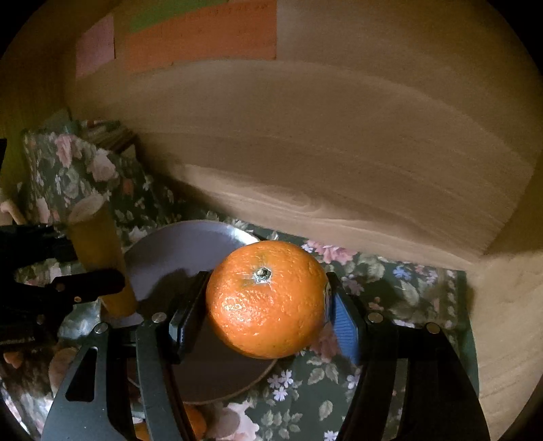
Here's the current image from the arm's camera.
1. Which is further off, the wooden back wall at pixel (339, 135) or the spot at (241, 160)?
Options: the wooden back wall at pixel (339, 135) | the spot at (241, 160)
the spot at (241, 160)
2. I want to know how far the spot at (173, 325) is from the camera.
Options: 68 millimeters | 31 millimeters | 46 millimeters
68 millimeters
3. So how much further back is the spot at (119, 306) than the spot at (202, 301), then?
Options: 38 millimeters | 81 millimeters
38 millimeters
